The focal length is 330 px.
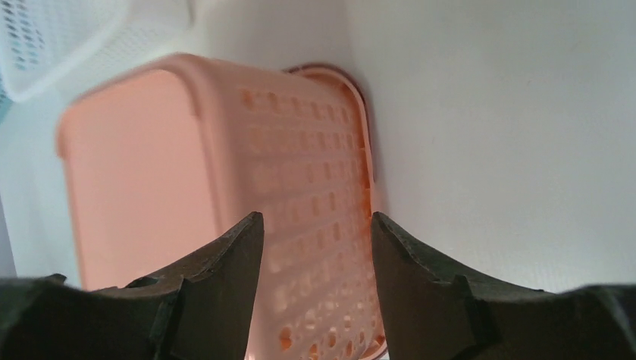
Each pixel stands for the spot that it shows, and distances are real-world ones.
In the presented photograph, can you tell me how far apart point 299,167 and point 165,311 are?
0.158 metres

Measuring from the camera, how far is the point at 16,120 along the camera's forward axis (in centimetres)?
61.9

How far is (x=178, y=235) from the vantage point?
175mm

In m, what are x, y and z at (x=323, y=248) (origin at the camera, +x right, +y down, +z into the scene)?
(0.004, 0.046, 0.217)

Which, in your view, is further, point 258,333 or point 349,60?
point 349,60

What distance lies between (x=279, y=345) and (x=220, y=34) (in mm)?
335

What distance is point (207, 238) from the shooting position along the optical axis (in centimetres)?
16.5

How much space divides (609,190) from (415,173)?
0.134 metres

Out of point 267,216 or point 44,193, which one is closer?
point 267,216

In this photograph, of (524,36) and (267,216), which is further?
(524,36)

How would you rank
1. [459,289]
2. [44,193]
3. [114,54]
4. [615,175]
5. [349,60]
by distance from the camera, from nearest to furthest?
1. [459,289]
2. [615,175]
3. [349,60]
4. [114,54]
5. [44,193]

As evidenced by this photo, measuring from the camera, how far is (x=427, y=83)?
273 millimetres

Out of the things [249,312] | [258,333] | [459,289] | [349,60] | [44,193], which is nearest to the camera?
[459,289]

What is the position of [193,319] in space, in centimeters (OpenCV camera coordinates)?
(-2.5, 2.8, 6.6)

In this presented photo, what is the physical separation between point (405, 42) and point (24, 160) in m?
0.720

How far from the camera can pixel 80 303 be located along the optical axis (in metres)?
0.039

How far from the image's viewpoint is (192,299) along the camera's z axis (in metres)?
0.066

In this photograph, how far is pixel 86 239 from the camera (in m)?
0.216

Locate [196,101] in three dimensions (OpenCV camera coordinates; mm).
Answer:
(-59, -38, 160)

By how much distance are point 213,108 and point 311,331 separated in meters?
0.138

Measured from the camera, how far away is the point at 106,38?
1.001 feet

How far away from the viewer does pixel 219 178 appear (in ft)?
0.520

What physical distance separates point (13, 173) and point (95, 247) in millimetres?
627
